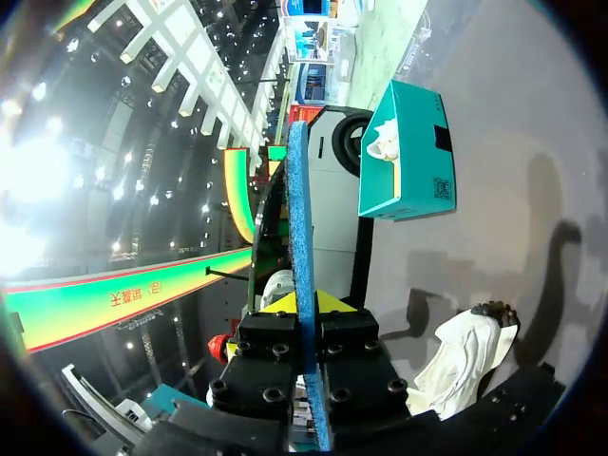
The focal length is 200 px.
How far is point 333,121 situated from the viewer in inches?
108.64

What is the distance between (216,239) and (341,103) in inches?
267.70

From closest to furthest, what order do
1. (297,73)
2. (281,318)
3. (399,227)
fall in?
1. (281,318)
2. (399,227)
3. (297,73)

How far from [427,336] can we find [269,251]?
258.7 cm

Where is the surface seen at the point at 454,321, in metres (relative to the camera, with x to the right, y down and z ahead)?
(0.184, 0.130, 0.180)

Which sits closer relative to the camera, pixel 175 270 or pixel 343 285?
pixel 343 285

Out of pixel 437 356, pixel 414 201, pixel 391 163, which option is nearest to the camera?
pixel 437 356

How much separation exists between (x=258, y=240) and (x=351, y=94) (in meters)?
5.09

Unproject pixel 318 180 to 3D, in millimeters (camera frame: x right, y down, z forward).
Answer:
(135, -523, 2675)

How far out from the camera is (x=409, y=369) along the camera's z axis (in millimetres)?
375

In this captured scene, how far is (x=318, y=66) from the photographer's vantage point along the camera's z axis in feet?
20.77

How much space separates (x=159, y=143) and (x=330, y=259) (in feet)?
19.09

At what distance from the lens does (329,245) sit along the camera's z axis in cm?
262.3

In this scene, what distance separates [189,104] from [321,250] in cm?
617.1

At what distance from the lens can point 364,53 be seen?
12.180 ft

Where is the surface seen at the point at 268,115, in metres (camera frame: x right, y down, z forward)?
(-1.654, -4.257, 7.411)

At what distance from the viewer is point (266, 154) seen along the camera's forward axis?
23.873 ft

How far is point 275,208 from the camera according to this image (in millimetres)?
2833

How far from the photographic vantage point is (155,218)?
4712mm

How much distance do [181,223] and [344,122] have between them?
5715 millimetres

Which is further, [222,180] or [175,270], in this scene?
[222,180]

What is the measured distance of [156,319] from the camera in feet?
14.48
